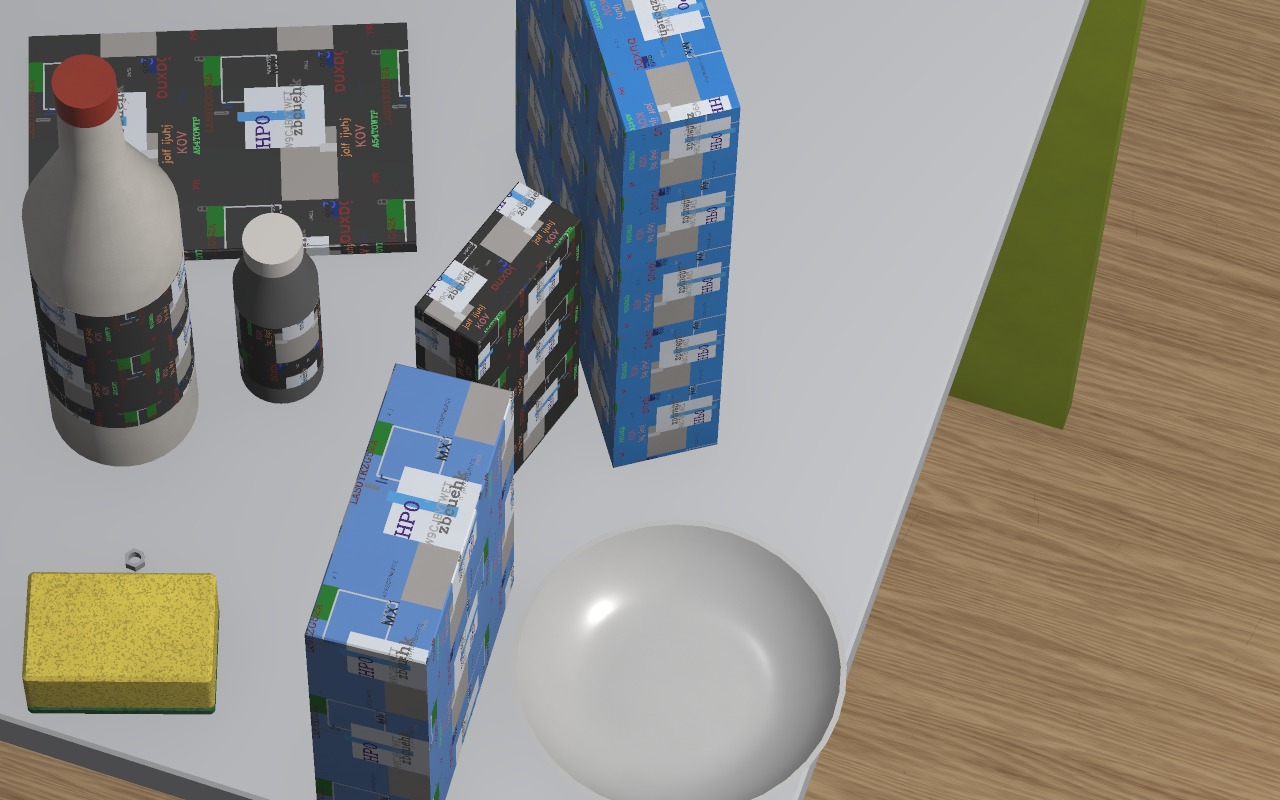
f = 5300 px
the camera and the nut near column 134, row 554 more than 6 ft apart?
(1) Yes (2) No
(1)
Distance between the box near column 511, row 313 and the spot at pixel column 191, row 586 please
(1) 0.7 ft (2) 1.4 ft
(1)
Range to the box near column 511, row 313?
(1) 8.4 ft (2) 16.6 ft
(1)
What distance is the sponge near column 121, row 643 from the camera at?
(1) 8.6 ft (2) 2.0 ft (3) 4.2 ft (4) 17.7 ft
(1)
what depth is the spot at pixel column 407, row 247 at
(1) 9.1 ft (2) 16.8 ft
(1)
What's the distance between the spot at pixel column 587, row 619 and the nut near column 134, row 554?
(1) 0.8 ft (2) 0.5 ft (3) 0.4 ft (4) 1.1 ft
(1)
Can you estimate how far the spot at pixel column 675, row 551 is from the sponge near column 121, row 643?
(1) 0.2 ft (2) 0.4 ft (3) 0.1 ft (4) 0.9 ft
(4)
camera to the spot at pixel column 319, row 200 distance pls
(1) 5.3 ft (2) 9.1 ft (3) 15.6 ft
(2)
